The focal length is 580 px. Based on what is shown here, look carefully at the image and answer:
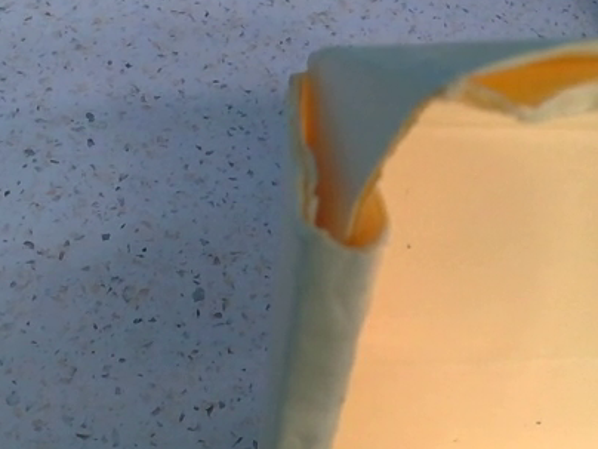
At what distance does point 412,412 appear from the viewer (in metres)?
0.105

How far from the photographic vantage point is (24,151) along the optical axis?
0.210 meters

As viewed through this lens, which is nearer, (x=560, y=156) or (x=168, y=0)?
(x=560, y=156)

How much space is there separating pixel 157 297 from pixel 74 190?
0.169ft

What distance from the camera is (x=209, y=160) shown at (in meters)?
0.224

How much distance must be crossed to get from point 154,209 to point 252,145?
0.048 meters

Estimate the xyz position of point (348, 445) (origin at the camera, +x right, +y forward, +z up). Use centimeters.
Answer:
(0.9, 10.6, -4.2)

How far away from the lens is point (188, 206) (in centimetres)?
21.3

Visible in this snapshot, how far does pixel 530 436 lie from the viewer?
0.373 ft

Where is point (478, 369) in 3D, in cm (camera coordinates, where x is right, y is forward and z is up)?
(3.2, 10.4, -2.6)

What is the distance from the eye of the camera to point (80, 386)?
175 mm

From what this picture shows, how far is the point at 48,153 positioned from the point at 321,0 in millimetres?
145

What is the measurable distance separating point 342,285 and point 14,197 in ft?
0.606

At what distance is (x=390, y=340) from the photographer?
0.318 ft

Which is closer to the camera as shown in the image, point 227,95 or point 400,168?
point 400,168

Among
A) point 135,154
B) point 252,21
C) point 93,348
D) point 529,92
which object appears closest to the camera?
point 529,92

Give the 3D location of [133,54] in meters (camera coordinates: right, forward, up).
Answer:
(-0.069, 0.242, 0.070)

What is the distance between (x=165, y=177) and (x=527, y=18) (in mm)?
202

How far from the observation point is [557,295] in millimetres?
99

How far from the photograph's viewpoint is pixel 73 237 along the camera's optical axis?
198 mm

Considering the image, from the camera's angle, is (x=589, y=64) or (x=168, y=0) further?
(x=168, y=0)

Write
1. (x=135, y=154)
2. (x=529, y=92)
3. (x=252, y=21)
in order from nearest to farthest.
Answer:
(x=529, y=92) < (x=135, y=154) < (x=252, y=21)
